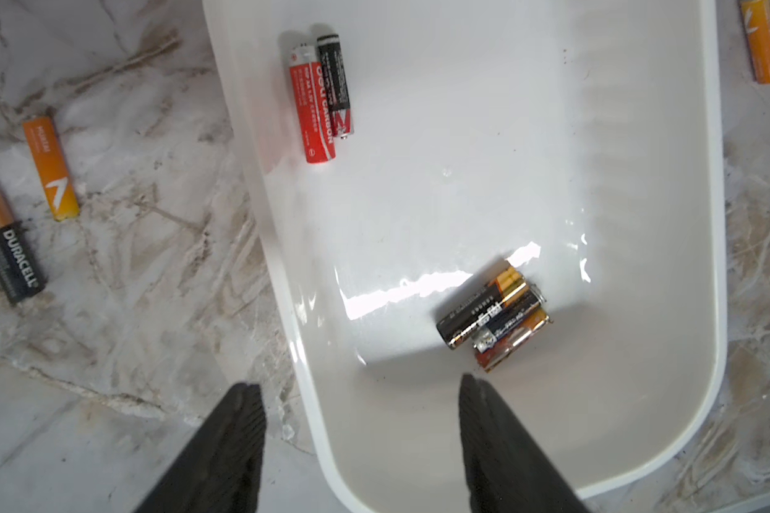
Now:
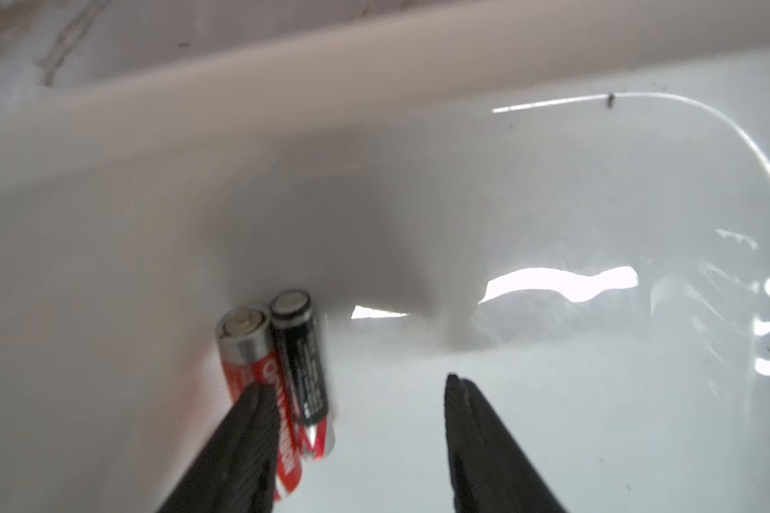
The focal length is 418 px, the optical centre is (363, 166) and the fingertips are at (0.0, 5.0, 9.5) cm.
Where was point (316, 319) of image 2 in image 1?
[341, 50]
